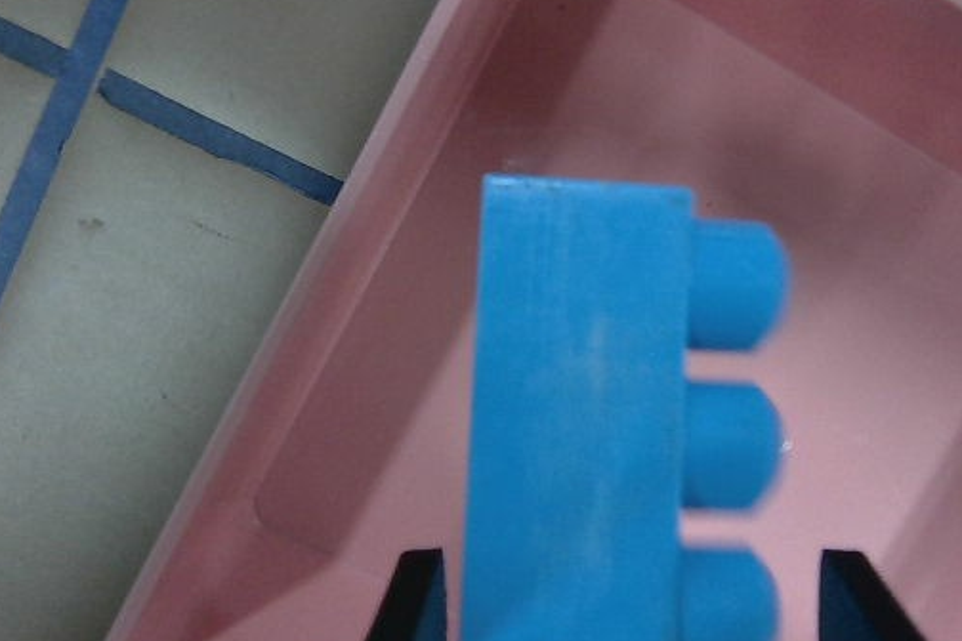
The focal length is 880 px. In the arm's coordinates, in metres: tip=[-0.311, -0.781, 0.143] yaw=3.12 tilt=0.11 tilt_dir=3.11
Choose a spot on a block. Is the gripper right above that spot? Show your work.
Block: at (588, 603)
Where the gripper would land: (615, 512)
Error right in the image ≈ -0.007 m
Error up in the image ≈ -0.020 m
Image right, in the arm's axes = (cos(yaw), sin(yaw)) = (cos(3.12), sin(3.12)) = (-1.000, 0.022)
Image up, in the arm's axes = (-sin(yaw), cos(yaw)) = (-0.022, -1.000)
Move = error right × image right + error up × image up = -0.007 × (-1.000, 0.022) + (-0.020) × (-0.022, -1.000) = (0.007, 0.020) m
New position = tip + move = (-0.311, -0.781) + (0.007, 0.020) = (-0.304, -0.761) m
Distance to move = √(0.007² + 0.020²) = 0.021 m
Lined up (within 0.02 m)? 0.021 ≥ 0.02, so no
